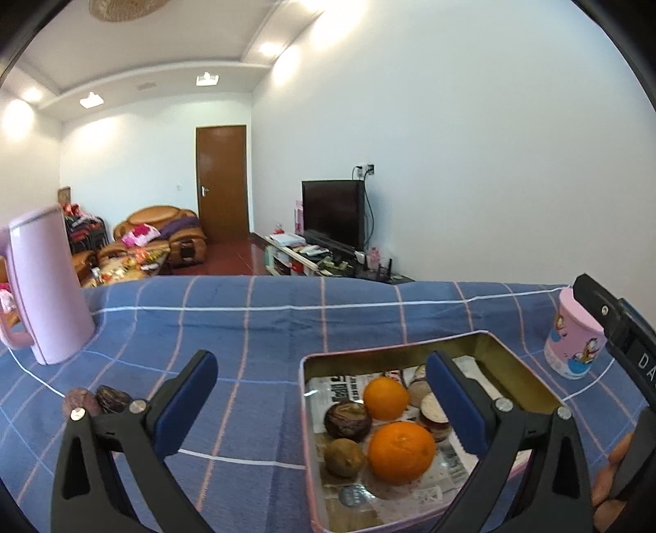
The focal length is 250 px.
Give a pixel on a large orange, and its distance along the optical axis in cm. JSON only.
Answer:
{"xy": [401, 452], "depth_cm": 12.3}

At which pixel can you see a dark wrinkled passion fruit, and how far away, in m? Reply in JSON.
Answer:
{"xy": [347, 420], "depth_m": 0.165}

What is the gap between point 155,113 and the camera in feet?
9.090

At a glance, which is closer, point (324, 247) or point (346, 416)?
point (346, 416)

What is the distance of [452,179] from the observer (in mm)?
1014

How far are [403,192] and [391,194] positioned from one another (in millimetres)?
91

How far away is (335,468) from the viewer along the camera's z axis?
0.437ft

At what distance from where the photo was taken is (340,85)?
1539mm

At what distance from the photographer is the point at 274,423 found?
0.185 m

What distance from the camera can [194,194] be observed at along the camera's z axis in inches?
141.95

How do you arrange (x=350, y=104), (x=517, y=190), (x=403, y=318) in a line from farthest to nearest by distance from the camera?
(x=350, y=104), (x=517, y=190), (x=403, y=318)

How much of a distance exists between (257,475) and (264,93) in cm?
415.0

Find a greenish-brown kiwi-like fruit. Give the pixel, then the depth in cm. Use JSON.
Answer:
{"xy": [344, 457], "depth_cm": 13.5}

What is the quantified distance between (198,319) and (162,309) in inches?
2.47

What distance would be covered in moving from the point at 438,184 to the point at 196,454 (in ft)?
4.353

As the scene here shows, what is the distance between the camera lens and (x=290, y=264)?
2.056 meters

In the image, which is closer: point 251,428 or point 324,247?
point 251,428

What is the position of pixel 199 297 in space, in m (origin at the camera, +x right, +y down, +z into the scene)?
(-0.155, 0.022, 0.294)

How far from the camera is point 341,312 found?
280 millimetres

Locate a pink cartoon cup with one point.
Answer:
(574, 349)

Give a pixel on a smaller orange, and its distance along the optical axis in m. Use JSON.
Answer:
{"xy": [385, 397], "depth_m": 0.178}

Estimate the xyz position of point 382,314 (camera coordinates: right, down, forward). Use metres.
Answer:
(0.069, 0.038, 0.276)

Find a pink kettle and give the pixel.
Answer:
(45, 287)
